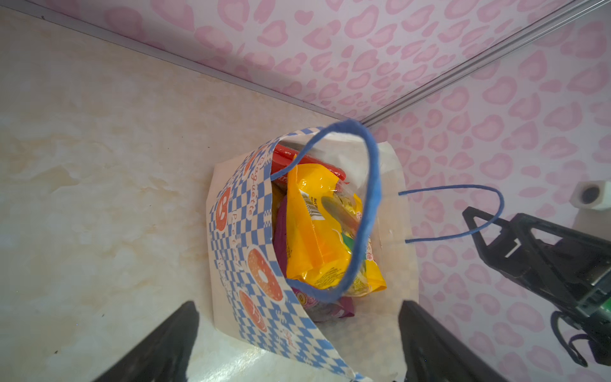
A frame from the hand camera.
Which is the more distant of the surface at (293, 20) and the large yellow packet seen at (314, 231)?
The surface at (293, 20).
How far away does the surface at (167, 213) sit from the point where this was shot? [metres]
Approx. 0.353m.
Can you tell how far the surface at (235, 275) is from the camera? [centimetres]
Approx. 22.9cm.
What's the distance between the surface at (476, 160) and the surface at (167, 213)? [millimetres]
Approx. 835mm.
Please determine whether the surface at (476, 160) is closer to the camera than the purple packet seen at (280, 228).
No.
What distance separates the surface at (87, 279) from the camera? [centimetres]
Approx. 27.6cm.
